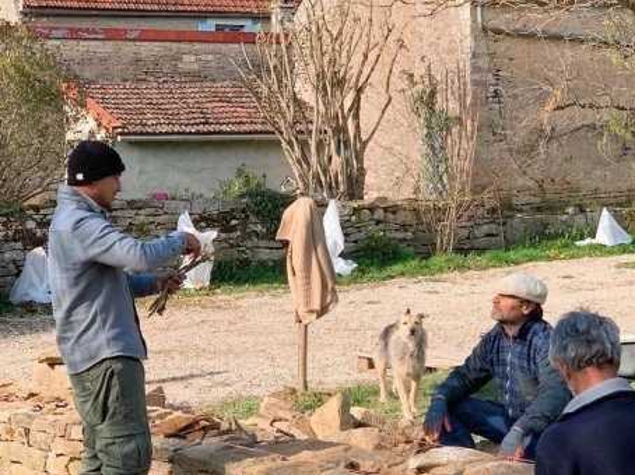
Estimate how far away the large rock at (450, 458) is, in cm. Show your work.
Opposite edges: (407, 465), (492, 455)
Physical span ≈ 40.1 cm
Span in pixels = √((492 − 407)² + (465 − 455)²) = 86 px
Focal length ≈ 1380 px
Depth = focal length × physical span ÷ span in pixels = 1380 × 40.1 ÷ 86 = 643.5 cm
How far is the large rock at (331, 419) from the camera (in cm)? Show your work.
Opposite edges: (311, 428), (350, 405)
Physical span ≈ 28.0 cm
Span in pixels = √((350 − 311)² + (428 − 405)²) = 45 px
Depth = focal length × physical span ÷ span in pixels = 1380 × 28.0 ÷ 45 = 858.7 cm
